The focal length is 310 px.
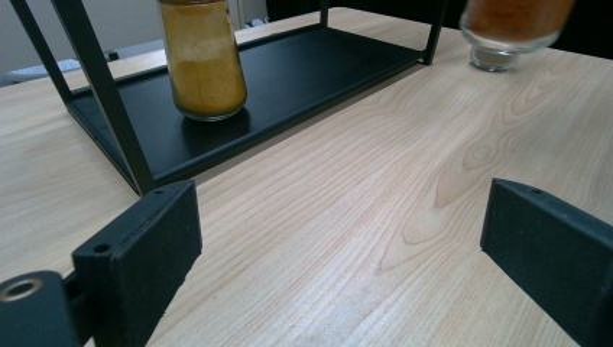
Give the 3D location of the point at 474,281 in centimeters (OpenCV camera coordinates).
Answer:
(9.8, 6.2, 18.1)

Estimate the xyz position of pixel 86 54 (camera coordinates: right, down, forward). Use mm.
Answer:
(-106, -58, 150)

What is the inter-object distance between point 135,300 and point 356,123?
0.287 m

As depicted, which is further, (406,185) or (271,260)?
(406,185)

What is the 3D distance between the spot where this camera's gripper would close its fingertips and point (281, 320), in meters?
0.089

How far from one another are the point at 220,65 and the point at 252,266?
0.172 metres

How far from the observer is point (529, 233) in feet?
0.256

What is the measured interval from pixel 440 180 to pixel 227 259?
17.4 cm

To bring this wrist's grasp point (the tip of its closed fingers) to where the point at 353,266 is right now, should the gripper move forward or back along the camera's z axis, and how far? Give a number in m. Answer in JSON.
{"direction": "forward", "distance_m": 0.076}

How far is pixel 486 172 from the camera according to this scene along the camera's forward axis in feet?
0.853

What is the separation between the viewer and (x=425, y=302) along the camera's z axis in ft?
0.561

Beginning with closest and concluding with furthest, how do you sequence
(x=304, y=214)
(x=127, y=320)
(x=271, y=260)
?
(x=127, y=320) → (x=271, y=260) → (x=304, y=214)

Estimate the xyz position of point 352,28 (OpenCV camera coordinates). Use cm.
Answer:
(9.2, -29.7, 63.7)

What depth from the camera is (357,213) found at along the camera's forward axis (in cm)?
22.5

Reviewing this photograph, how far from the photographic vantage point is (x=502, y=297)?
6.81 inches

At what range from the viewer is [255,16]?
1.828 meters

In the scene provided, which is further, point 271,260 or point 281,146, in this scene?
point 281,146

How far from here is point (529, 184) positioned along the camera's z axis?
0.812 ft

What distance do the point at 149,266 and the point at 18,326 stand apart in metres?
0.024

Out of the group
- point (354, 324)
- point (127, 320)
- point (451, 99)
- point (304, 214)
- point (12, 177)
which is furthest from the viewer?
point (451, 99)

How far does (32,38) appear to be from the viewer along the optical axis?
289 millimetres

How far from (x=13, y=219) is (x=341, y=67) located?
1.210ft

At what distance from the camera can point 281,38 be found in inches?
20.74

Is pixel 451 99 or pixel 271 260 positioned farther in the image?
pixel 451 99

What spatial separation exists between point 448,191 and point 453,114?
0.132 meters

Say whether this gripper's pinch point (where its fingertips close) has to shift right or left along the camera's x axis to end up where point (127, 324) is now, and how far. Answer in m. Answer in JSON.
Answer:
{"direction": "left", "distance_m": 0.045}

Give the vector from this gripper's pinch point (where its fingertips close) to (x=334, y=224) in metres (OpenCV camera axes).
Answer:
(0.010, 0.028, 0.104)
